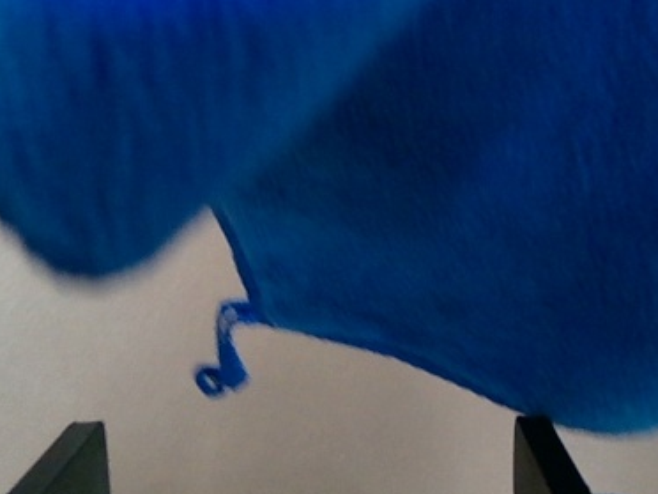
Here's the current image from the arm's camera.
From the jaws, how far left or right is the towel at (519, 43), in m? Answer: 0.035 meters right, more or less.
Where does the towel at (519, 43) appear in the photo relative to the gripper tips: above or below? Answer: The towel at (519, 43) appears above the gripper tips in the photo.
